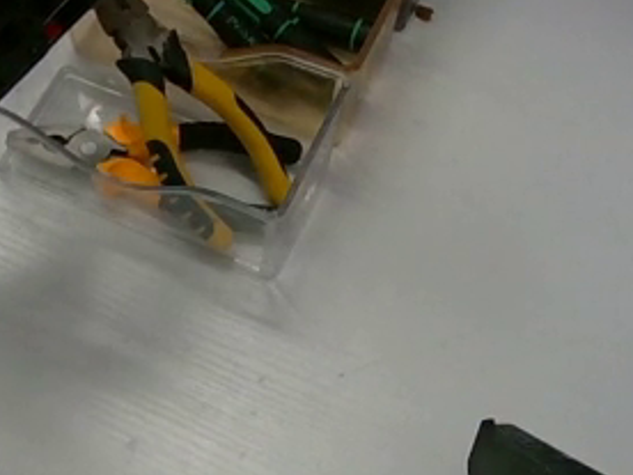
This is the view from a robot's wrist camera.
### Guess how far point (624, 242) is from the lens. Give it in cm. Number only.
44.3

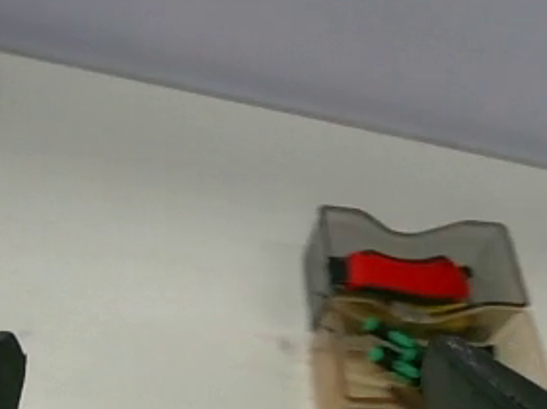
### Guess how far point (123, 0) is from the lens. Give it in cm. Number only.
69.4

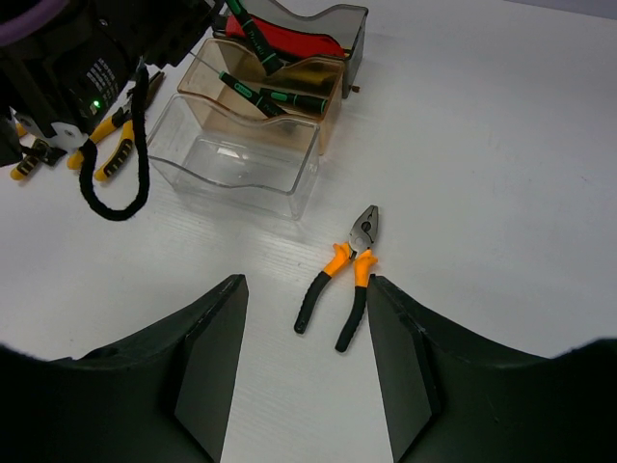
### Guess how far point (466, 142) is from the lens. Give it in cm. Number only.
40.8

